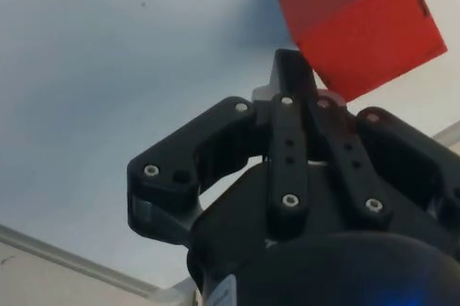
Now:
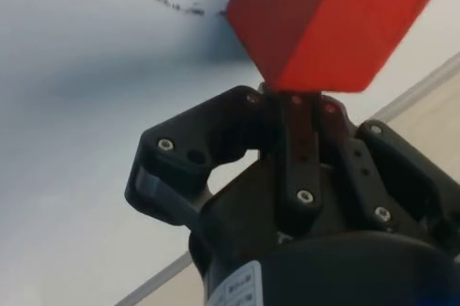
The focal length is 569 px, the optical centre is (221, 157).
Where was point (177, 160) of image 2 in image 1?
moved
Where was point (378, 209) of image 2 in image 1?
moved
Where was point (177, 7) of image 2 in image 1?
out of view
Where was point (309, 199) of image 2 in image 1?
moved
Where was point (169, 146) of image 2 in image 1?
moved
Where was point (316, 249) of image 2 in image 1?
on the gripper
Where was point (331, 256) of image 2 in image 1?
on the gripper
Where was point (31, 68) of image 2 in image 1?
out of view
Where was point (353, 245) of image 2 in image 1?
on the gripper
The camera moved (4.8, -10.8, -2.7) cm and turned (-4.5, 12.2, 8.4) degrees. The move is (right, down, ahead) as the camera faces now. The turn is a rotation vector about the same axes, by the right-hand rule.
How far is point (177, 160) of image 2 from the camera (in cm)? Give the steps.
Same point in image 1: it moved, so can't triangulate
Depth by eye ~ 15.2 cm
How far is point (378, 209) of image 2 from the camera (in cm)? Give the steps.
Same point in image 1: it moved, so can't triangulate
Depth by eye ~ 14.0 cm
